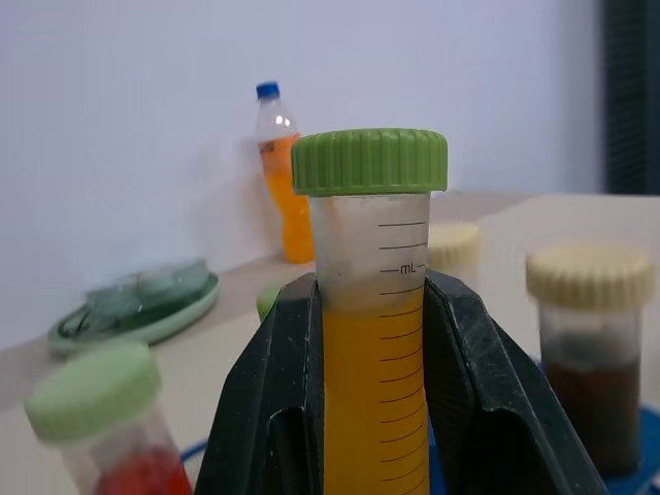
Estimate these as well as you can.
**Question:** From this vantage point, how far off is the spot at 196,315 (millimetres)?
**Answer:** 455 mm.

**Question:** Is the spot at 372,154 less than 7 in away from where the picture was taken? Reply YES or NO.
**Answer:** YES.

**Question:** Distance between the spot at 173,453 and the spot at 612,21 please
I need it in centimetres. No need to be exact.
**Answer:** 128 cm.

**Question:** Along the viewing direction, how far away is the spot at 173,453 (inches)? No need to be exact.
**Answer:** 6 in.

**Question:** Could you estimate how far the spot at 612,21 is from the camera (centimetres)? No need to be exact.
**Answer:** 98 cm.

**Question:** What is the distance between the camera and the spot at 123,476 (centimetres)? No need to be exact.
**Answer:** 13 cm.

